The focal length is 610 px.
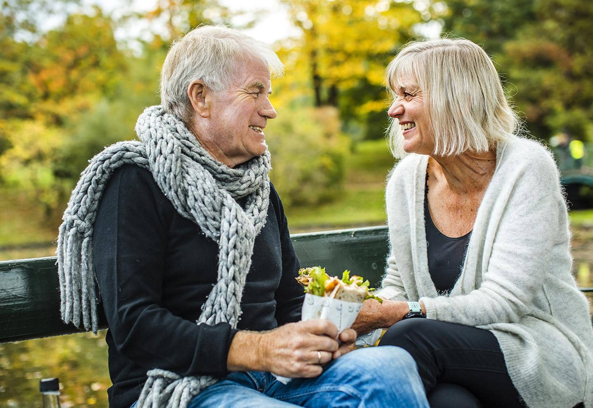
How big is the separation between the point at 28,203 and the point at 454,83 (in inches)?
607

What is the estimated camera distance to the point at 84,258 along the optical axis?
2.10 metres

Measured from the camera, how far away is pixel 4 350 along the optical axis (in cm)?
663

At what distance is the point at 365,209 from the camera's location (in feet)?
54.2

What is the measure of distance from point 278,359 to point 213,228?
0.52 metres

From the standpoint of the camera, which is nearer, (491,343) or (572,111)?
(491,343)

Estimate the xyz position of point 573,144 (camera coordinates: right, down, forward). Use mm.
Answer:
(7396, -1589, 16250)

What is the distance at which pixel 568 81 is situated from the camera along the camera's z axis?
732 inches

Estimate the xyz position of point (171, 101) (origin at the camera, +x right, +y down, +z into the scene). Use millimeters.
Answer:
(-498, -409, 2424)

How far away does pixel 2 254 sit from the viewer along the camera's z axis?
12.6 m

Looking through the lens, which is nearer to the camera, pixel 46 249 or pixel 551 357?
pixel 551 357

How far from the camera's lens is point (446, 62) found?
2.82m

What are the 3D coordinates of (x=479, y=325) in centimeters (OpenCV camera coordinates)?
(75, 50, 249)

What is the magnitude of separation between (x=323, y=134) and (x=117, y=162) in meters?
14.1

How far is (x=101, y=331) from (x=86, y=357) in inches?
37.3

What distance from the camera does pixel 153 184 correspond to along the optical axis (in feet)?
6.98

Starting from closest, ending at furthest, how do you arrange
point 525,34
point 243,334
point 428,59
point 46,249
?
point 243,334 → point 428,59 → point 46,249 → point 525,34

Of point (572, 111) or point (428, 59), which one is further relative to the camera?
point (572, 111)

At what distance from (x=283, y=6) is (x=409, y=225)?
14.4 m

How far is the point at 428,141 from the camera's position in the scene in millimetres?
2848

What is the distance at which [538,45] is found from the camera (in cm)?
1852

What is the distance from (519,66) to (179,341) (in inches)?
766

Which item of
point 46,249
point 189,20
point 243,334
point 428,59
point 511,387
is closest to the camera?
point 243,334
